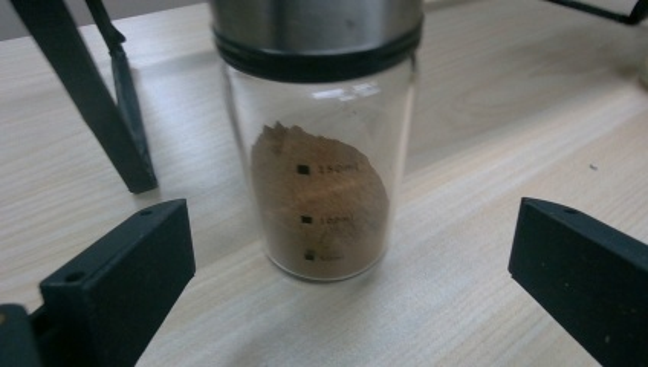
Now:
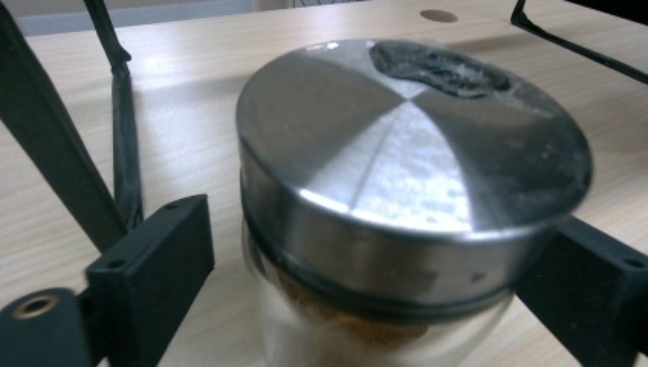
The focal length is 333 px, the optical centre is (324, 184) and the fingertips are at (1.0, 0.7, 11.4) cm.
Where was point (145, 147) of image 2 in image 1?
[145, 108]
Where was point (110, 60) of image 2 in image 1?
[107, 43]
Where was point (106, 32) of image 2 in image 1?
[101, 18]
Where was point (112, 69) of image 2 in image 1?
[109, 52]
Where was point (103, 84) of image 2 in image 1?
[102, 66]
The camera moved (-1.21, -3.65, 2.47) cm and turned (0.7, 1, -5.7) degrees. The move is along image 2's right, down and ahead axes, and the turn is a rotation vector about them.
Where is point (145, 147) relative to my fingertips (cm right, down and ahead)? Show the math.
Same point in image 1: (145, 108)
Lens distortion: small
With the camera's turn undone = (145, 108) rotated by (-0.7, -1, 5.7) degrees = (146, 94)
Disparity in y = 94 - 147 = -53 px
Pixels from centre = 94 - 184 = -90 px
Depth = (focal length * move down - pixels from centre * move ahead) / disparity = (333 * (-3.65) - (-90) * 2.47) / (-53) = (-1215.45 - (-222.3)) / (-53) = -993.15 / (-53) = 18.7 cm
Right of the camera = (x - centre x) * depth / focal length = (145 - 324) * 18.7 / 333 = -10.1 cm
Down from the camera = (y - centre y) * depth / focal length = (147 - 184) * 18.7 / 333 = -2.1 cm
From the fingertips = (right, down, depth) - fingertips = (-10.1, -2.1, 18.7) - (1.0, 0.7, 11.4) = (-11.1, -2.8, 7.3) cm
Between the fingers? no
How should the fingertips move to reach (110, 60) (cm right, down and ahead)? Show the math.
Same point in image 1: (107, 43)
Lens distortion: small
With the camera's turn undone = (107, 43) rotated by (-0.7, -1, 5.7) degrees = (115, 25)
Disparity in y = 25 - 60 = -35 px
Pixels from centre = 25 - 184 = -159 px
Depth = (focal length * move down - pixels from centre * move ahead) / disparity = (333 * (-3.65) - (-159) * 2.47) / (-35) = (-1215.45 - (-392.73)) / (-35) = -822.72 / (-35) = 23.5 cm
Right of the camera ≈ -15.2 cm
Down from the camera ≈ -8.9 cm
From the fingertips = (right, down, depth) - fingertips = (-15.2, -8.9, 23.5) - (1.0, 0.7, 11.4) = (-16.2, -9.6, 12.1) cm
Between the fingers? no
